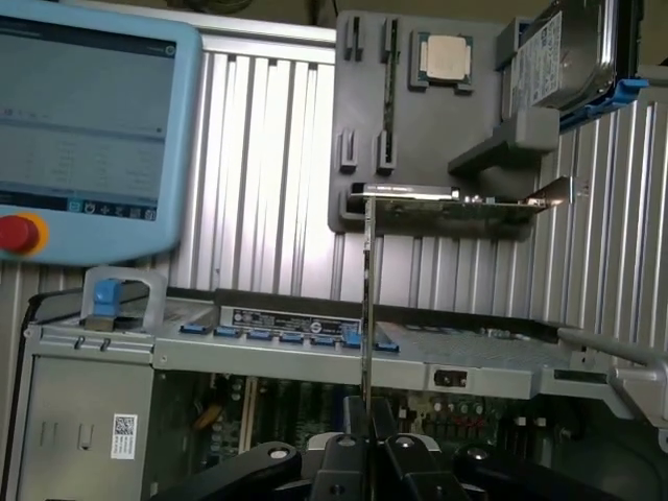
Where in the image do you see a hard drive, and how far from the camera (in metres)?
(563, 52), 0.312 metres

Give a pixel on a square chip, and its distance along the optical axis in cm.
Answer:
[445, 56], 39.6 cm

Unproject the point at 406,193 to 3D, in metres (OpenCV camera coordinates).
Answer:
(0.059, -0.050, 0.331)

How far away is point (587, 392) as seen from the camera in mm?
265

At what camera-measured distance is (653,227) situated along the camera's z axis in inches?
17.07

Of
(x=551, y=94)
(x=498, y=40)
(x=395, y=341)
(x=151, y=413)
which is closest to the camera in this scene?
(x=151, y=413)

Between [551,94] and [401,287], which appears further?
[401,287]

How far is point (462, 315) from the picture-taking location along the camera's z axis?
1.321ft

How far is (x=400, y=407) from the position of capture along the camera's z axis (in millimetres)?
380

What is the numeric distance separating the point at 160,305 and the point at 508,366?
0.732 feet

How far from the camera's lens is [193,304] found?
374mm

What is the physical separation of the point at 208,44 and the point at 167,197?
0.530 ft

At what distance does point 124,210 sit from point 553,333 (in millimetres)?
402

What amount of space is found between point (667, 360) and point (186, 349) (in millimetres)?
298

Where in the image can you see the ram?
(367,314)

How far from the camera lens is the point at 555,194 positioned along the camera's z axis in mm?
309

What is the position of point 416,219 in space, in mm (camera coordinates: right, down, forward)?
(83, -35, 406)

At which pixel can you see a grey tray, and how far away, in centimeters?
[416,137], 40.8 centimeters

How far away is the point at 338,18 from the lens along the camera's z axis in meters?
0.40

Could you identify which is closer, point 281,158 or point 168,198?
point 168,198

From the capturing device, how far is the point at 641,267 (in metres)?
0.43
